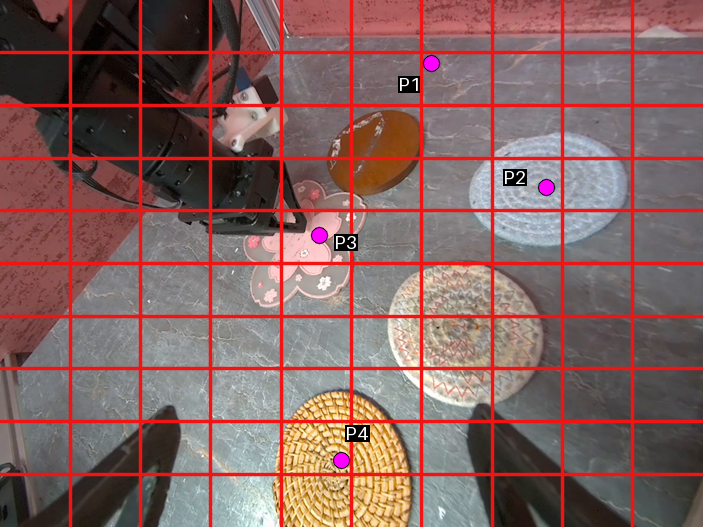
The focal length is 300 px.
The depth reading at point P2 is twenty-six centimetres.
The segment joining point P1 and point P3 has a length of twenty-six centimetres.
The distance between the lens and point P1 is thirty-eight centimetres.
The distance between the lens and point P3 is thirty-three centimetres.
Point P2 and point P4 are twenty-six centimetres apart.
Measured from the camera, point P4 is twenty-three centimetres away.
